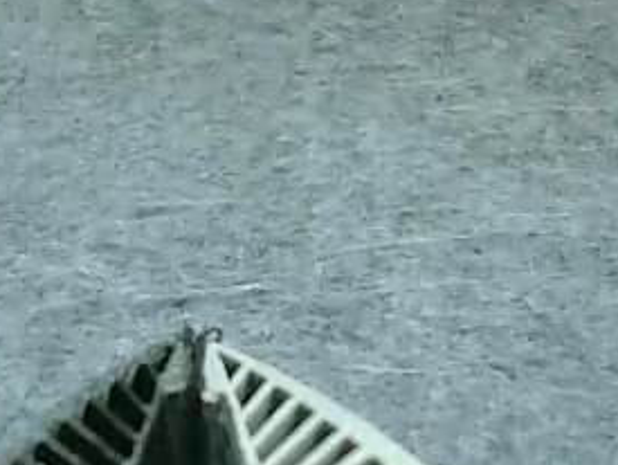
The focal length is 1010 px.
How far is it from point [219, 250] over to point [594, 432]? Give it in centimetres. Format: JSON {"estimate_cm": 9.2}
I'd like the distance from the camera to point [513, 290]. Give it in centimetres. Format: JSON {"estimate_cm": 23.7}
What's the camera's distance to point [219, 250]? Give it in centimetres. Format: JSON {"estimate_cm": 23.9}
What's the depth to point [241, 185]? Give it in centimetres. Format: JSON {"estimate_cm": 25.2}
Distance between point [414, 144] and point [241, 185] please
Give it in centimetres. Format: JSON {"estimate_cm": 4.7}
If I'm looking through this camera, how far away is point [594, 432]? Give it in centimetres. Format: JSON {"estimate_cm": 21.6}
